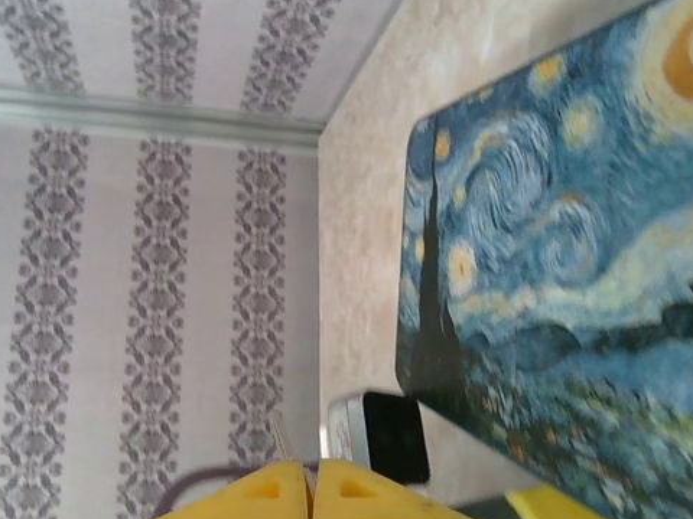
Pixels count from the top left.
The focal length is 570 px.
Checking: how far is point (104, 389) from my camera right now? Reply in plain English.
The range from the camera to point (104, 389) is 68.0 centimetres.

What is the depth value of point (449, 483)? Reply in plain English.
The distance between the lens and point (449, 483) is 37.4 centimetres.

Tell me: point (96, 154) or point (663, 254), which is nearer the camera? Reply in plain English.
Between point (96, 154) and point (663, 254), the lens is nearest to point (663, 254).

